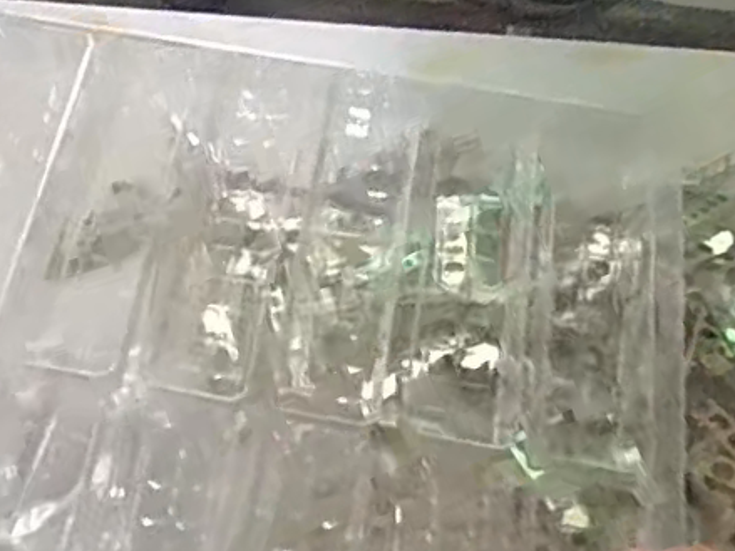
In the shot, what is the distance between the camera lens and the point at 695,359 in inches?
24.96

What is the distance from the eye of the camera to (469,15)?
1.56m

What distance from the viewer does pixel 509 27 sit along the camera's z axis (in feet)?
5.06

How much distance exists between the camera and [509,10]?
1512 millimetres

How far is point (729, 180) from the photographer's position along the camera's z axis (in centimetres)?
81.4

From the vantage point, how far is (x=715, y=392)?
0.63m

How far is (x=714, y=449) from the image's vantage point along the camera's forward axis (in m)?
0.59
